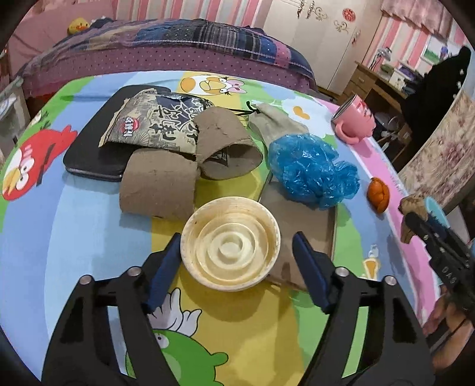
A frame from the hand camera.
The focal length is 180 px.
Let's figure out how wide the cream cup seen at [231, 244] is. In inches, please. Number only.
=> 2.3
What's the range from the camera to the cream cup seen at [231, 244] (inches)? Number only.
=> 4.2
